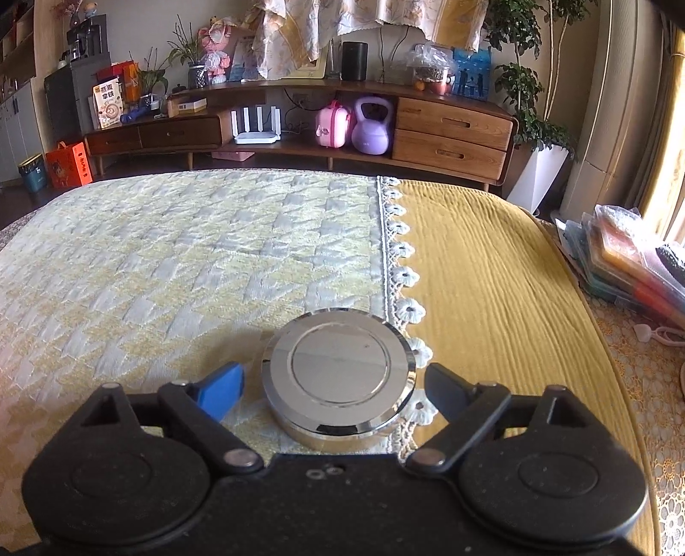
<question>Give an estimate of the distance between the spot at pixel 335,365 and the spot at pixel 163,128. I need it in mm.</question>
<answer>1803</answer>
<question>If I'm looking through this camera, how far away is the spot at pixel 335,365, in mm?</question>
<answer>152</answer>
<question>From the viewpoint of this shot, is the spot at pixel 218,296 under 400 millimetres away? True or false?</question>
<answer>true</answer>
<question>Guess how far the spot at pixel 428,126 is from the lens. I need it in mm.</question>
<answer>1168</answer>
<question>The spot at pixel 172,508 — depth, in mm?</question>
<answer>39</answer>
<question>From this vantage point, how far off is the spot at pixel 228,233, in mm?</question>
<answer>270</answer>
